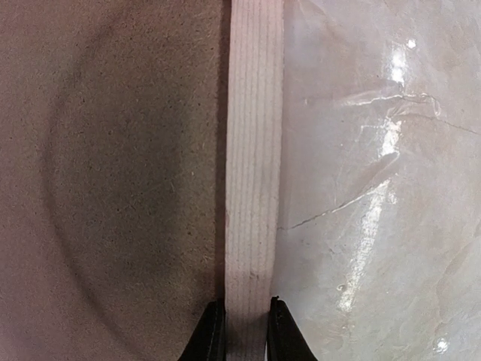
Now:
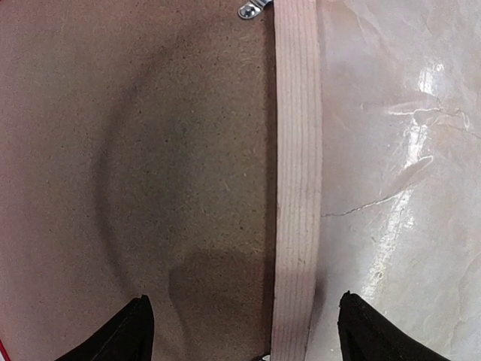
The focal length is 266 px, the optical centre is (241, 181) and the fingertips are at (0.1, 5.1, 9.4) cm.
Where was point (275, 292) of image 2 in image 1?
[226, 306]
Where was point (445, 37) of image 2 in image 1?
[406, 12]
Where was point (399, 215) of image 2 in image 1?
[360, 222]
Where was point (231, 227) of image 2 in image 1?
[178, 231]
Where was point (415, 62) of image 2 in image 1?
[370, 43]
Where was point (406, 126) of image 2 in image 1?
[363, 120]
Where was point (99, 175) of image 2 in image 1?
[45, 170]
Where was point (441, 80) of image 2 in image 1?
[403, 62]
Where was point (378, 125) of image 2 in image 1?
[327, 122]
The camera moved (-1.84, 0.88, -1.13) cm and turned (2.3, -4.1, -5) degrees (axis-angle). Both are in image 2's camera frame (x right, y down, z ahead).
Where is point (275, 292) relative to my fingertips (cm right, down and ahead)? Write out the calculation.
Same point in image 1: (226, 306)
Lens distortion: too large to triangulate
Estimated depth: about 10.9 cm
Right of the camera: about 1.5 cm
Down from the camera: about 4.9 cm
Offset = (right, down, depth) - fingertips = (1.5, 4.9, 10.9) - (0.1, 5.1, 9.4) = (1.4, -0.2, 1.5) cm
Would closing now pinch that exact spot? maybe
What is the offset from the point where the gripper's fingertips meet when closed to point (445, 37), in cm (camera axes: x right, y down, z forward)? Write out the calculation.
Same point in image 1: (406, 12)
Lens distortion: too large to triangulate
Estimated depth: about 8.6 cm
Right of the camera: about 9.7 cm
Down from the camera: about -6.8 cm
Offset = (right, down, depth) - fingertips = (9.7, -6.8, 8.6) - (0.1, 5.1, 9.4) = (9.6, -11.9, -0.8) cm
Would closing now pinch that exact spot? no
